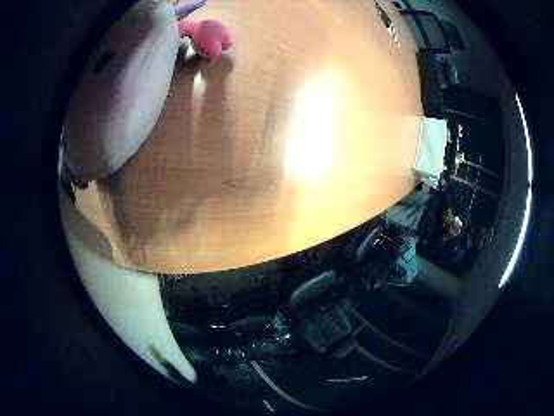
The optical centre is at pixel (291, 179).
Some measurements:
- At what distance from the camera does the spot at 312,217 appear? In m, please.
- It's 0.196 m away.
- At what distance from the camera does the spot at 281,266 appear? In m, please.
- It's 1.320 m away.
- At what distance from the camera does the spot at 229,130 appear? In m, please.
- It's 0.102 m away.
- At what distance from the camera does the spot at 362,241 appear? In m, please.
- It's 1.176 m away.
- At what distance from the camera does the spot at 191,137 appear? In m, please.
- It's 0.087 m away.
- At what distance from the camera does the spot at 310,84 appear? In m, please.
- It's 0.127 m away.
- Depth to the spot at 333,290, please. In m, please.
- Depth: 1.117 m.
